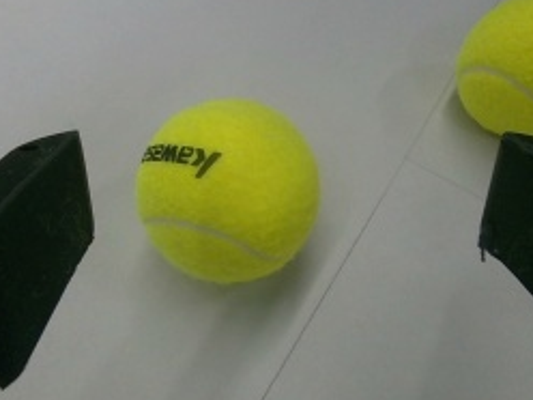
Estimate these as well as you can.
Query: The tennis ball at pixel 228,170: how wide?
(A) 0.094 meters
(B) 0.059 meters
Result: (B)
